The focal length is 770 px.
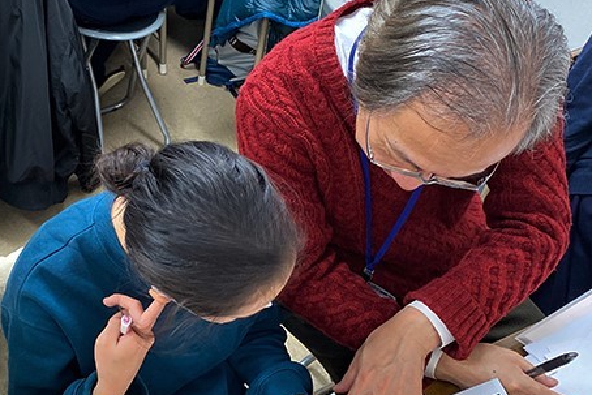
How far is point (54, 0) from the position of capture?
1.83m

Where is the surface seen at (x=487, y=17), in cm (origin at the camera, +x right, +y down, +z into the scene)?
(21, -20, 87)

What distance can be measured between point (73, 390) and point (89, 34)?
4.75ft

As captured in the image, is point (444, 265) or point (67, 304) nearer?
point (67, 304)

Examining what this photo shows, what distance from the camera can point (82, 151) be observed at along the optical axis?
2.18 meters

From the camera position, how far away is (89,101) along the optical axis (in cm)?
204

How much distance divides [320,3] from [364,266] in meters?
1.34

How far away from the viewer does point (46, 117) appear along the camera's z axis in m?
1.94

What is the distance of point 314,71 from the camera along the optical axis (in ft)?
3.64

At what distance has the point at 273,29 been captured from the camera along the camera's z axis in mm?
2526

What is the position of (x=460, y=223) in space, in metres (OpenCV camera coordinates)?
(0.28, 0.04, 1.33)

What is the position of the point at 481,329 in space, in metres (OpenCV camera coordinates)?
(0.27, 0.19, 1.14)

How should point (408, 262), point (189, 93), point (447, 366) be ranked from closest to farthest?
point (447, 366)
point (408, 262)
point (189, 93)

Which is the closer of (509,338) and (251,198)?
(251,198)

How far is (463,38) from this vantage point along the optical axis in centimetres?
86

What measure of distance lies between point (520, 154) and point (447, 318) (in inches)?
11.2

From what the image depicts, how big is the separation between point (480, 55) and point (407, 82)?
0.27ft

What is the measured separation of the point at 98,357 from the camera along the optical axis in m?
0.90

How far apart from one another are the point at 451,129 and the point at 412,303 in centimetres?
36

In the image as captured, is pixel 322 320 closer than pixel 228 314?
No

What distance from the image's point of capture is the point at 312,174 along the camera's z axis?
1152 mm

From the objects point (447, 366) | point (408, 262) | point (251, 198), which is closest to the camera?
point (251, 198)

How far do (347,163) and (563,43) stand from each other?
0.36 metres
